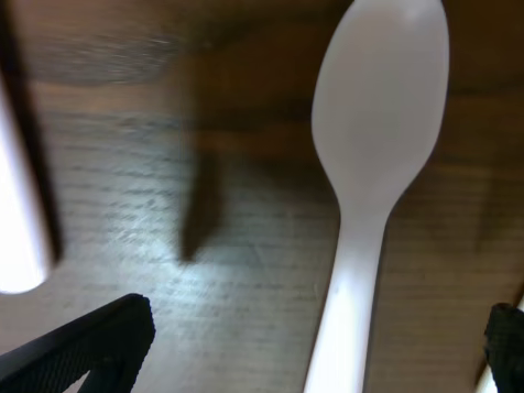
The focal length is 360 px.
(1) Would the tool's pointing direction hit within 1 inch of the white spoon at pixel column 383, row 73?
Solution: no
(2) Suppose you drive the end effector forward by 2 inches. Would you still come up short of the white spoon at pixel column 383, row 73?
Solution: no
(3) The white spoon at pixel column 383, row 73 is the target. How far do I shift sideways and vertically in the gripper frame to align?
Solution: 0.7 inches to the right, 2.4 inches up
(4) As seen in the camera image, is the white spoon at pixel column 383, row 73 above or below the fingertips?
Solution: above
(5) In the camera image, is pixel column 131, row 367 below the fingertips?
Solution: yes
